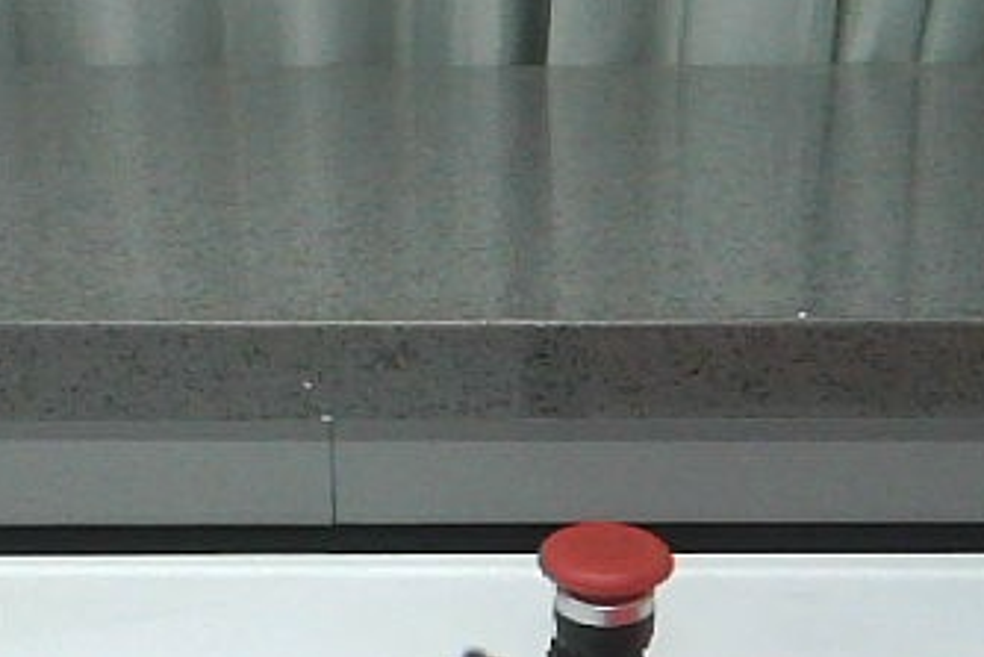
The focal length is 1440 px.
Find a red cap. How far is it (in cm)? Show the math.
Pixel: (599, 561)
Edge pixels: (543, 562), (673, 562)
Size in pixels = 673 − 543 = 130 px
Actual size ≈ 3.6 cm
Distance from the camera = focal length × actual size / size in pixels = 1440 × 3.6 / 130 = 39.9 cm
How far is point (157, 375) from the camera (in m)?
0.547
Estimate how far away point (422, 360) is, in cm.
54.2
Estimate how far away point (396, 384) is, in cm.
54.6
